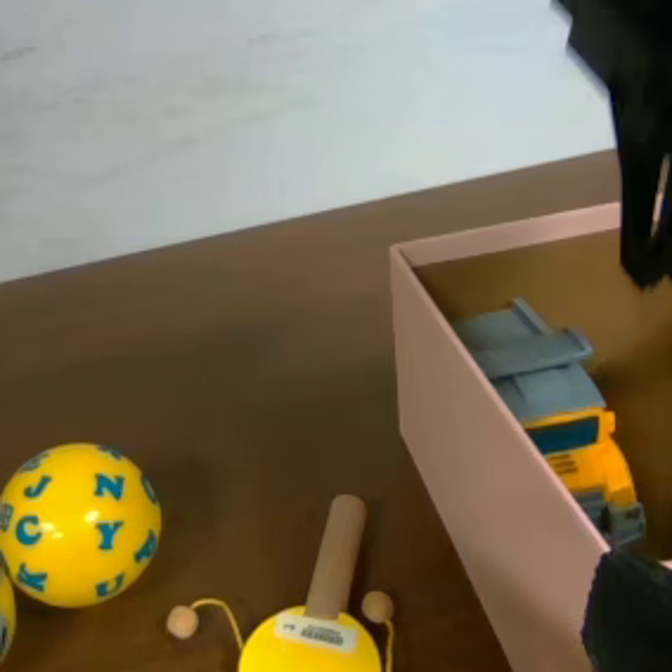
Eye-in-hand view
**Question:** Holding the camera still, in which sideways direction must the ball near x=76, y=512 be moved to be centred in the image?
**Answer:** right

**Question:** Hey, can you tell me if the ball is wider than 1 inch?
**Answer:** yes

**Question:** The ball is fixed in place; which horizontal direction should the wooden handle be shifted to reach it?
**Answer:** left

